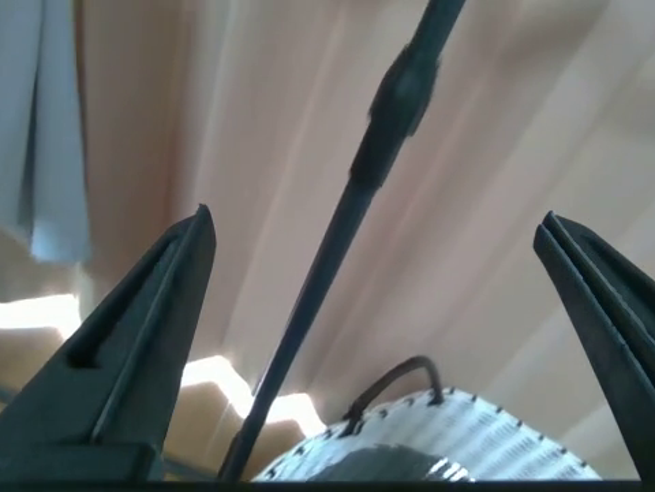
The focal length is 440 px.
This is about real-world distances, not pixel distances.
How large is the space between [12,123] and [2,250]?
26.9 cm

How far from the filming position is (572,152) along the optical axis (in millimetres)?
503

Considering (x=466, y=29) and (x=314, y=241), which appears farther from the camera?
(x=314, y=241)

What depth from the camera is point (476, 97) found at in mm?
482

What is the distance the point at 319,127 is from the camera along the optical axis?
52.4 centimetres

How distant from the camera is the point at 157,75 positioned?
0.530m

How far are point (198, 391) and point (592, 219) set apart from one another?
730mm

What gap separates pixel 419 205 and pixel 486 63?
18.5cm

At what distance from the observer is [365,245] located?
24.72 inches

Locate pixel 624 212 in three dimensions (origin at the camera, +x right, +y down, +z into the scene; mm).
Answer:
(372, -42, 537)

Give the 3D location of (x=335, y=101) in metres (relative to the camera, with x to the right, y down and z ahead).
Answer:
(0.010, -0.162, 0.503)

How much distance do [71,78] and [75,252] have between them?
275mm

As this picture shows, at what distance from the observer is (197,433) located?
0.810 meters

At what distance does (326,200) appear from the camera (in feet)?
1.904

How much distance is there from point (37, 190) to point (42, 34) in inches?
8.78

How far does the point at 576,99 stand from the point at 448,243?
0.229 m

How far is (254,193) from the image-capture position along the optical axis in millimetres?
593

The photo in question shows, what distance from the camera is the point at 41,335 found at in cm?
83.7

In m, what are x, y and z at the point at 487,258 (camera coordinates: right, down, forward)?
(0.224, 0.018, 0.606)

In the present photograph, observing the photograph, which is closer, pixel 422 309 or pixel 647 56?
pixel 647 56
